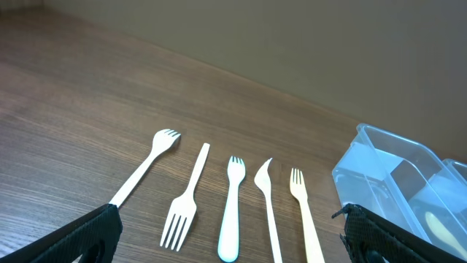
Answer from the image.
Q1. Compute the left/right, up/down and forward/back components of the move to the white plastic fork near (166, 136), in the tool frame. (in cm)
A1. left 9.6 centimetres, down 8.1 centimetres, forward 22.7 centimetres

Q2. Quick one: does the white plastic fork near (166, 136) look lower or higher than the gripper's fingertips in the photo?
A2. higher

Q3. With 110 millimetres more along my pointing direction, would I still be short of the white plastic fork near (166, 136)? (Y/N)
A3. Y

